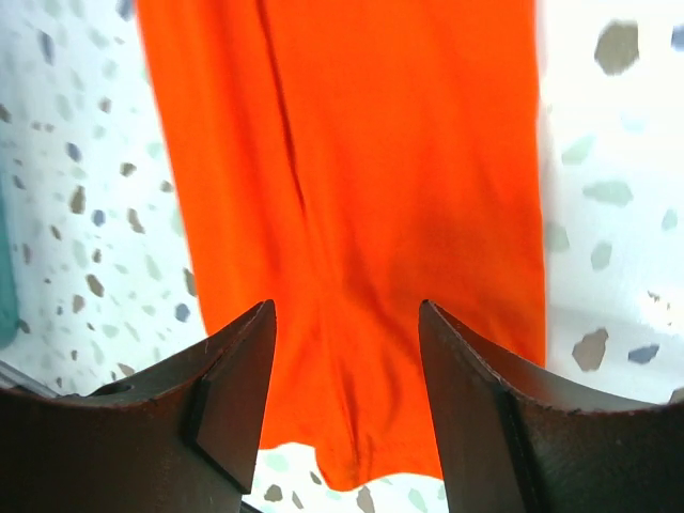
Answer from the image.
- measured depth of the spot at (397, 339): 21.3 centimeters
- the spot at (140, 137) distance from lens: 27.3 centimeters
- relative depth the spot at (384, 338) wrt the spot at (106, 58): -5.7 centimeters
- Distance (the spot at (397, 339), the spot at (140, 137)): 21.0 centimeters
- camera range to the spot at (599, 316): 17.5 centimeters
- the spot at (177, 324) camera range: 29.6 centimeters
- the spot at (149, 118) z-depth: 26.6 centimeters
